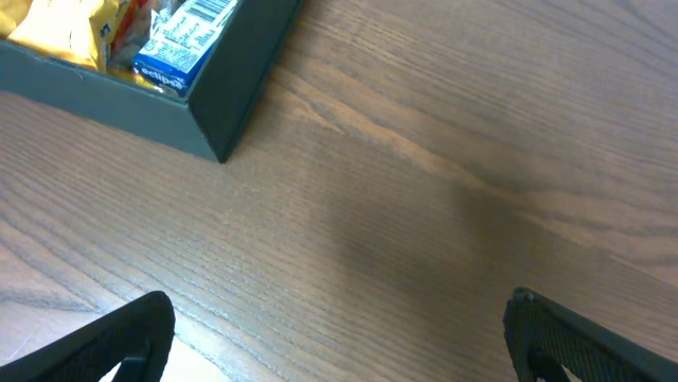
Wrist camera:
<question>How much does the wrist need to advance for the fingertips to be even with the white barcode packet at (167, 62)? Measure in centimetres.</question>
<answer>approximately 13.4 cm</answer>
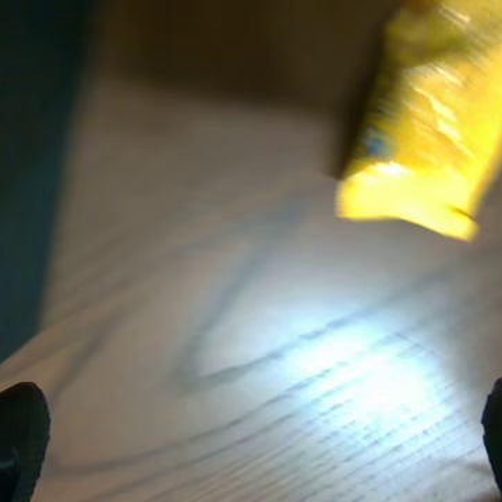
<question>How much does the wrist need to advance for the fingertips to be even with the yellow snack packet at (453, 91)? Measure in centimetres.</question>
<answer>approximately 10.3 cm</answer>
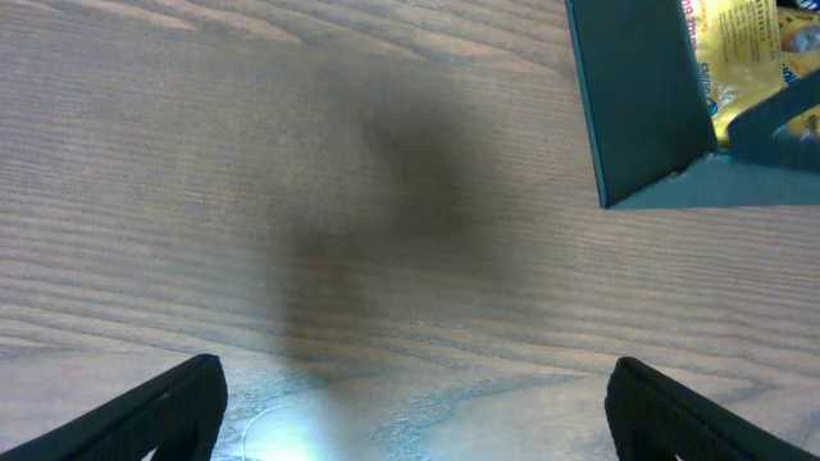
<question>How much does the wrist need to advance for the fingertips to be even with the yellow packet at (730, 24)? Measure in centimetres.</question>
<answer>approximately 14.7 cm</answer>
